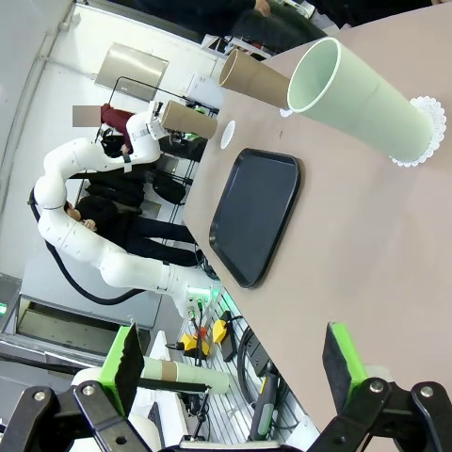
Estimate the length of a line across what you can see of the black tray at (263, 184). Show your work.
True span: about 26.3 cm
Edges: (230, 272), (275, 154)
Span in the image = sqrt((275 - 230)^2 + (272 - 154)^2) = 126 px
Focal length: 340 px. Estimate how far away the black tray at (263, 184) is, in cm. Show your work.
Depth = focal length * true span / span in the image = 340 * 26.3 / 126 = 71.0 cm
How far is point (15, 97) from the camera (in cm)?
319.7
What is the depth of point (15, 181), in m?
3.858
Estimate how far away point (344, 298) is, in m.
0.411
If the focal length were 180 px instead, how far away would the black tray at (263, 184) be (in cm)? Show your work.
Depth = focal length * true span / span in the image = 180 * 26.3 / 126 = 37.6 cm
